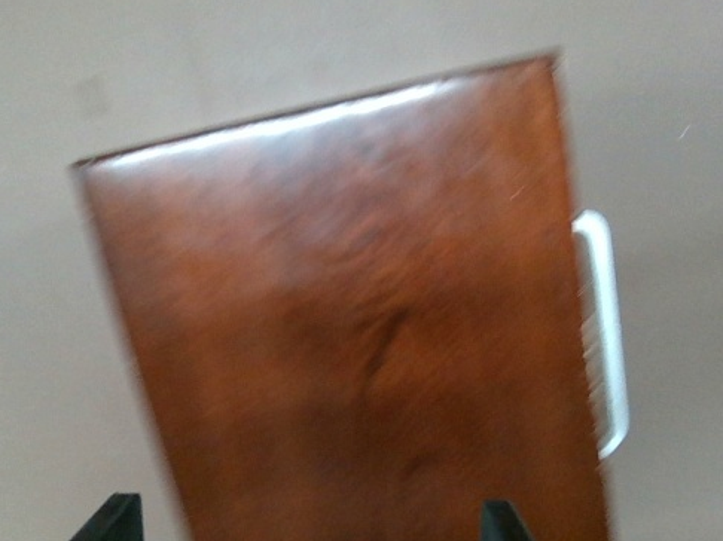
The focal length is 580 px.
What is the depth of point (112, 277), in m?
0.32
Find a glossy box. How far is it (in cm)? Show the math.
Position in the image: (351, 345)
Opposite edges: (156, 429), (582, 329)
Span in pixels = sqrt((582 - 156)**2 + (429 - 329)**2) = 438 px
True span ~ 24.9 cm
Depth = focal length * true span / span in pixels = 580 * 24.9 / 438 = 33.0 cm
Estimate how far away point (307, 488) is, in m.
0.34
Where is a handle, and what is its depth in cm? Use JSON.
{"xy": [606, 330], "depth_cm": 52.9}
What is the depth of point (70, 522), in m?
0.59
